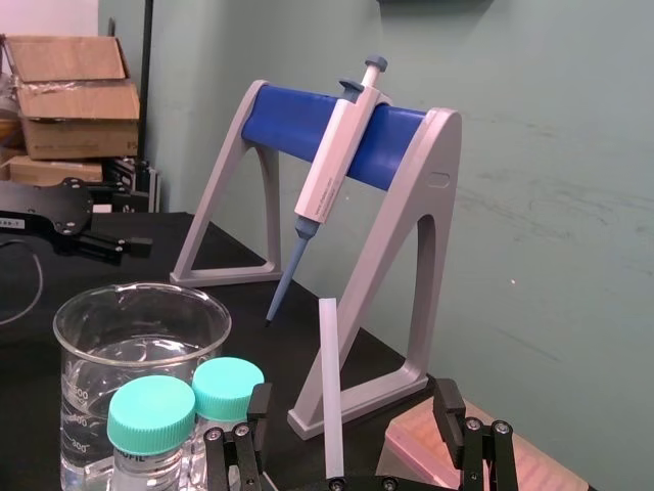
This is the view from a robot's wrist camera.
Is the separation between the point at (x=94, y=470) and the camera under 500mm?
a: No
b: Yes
b
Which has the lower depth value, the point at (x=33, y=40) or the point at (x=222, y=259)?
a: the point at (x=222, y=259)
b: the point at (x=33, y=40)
a
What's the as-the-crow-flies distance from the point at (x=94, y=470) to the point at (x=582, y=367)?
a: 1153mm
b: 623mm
b
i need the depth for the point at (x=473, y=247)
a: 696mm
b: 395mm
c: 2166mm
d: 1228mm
a
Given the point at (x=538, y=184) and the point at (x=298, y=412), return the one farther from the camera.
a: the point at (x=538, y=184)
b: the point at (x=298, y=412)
a
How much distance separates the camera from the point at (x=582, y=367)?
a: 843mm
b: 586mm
b
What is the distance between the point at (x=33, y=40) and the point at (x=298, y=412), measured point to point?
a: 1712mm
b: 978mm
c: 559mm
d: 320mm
a
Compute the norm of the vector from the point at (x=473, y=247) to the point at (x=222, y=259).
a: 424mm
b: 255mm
a
